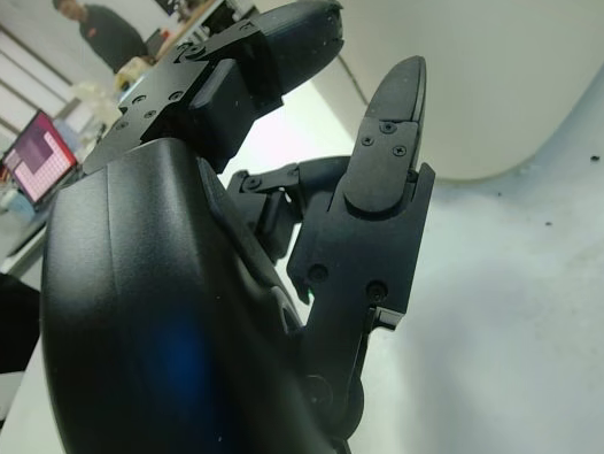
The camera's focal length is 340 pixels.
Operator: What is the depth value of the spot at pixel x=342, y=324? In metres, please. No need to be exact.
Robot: 0.07 metres.
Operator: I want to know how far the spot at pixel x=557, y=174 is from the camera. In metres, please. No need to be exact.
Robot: 0.16 metres.
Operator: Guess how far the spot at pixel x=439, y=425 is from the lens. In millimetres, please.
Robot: 129 millimetres.
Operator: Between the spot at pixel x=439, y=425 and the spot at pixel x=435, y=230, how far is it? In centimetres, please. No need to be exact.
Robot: 10 centimetres.
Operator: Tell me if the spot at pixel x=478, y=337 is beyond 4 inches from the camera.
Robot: Yes.
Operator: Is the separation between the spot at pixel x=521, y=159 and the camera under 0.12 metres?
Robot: No.
